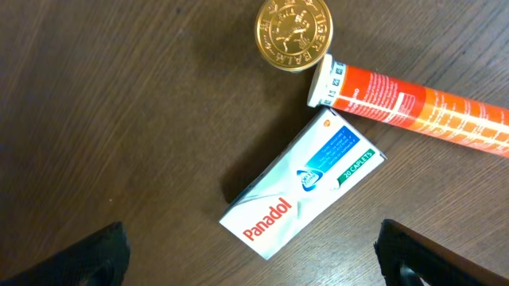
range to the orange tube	0.15 meters
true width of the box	0.05 meters
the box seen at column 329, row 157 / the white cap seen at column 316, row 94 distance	0.04 meters
